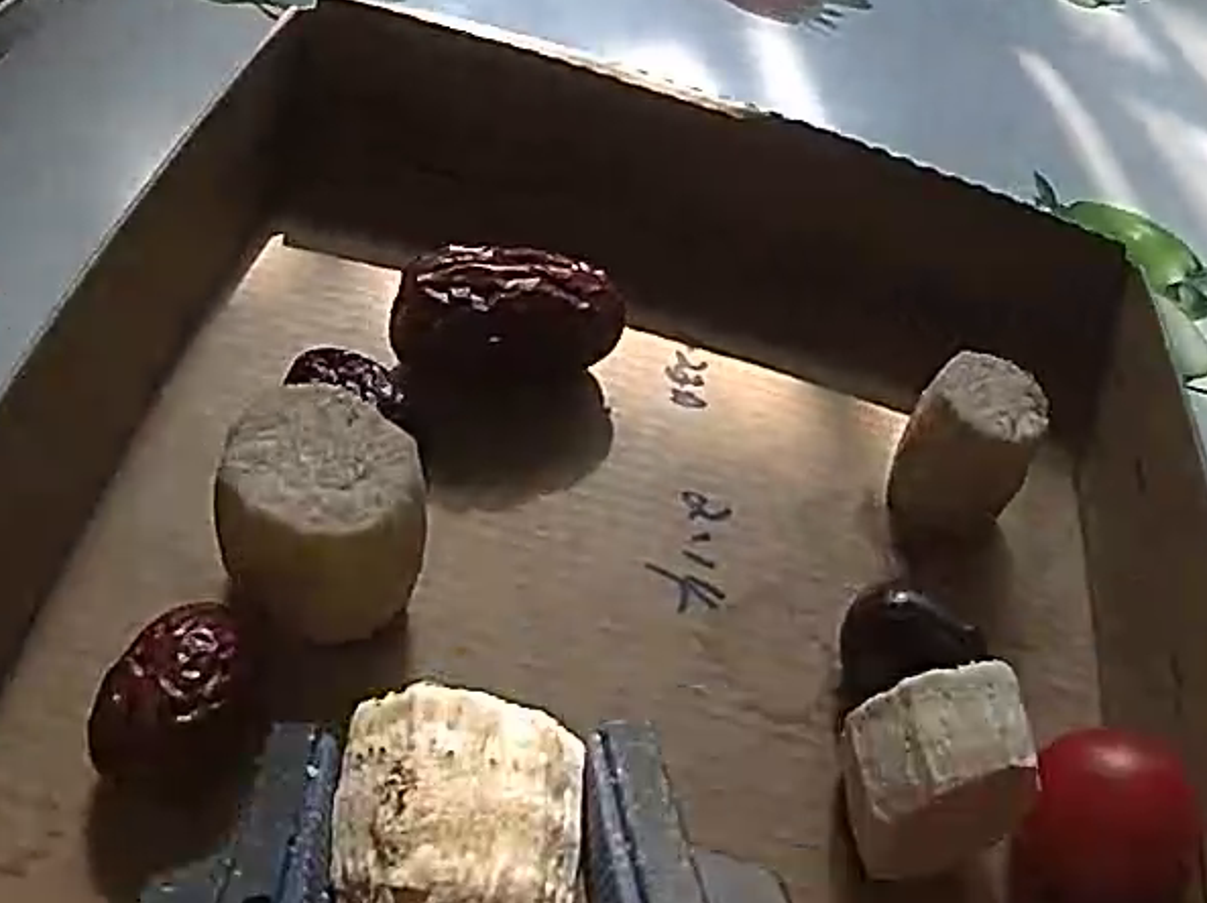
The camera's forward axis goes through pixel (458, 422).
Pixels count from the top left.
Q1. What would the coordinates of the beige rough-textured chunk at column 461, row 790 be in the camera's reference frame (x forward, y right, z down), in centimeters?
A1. (10.8, 0.0, 3.2)

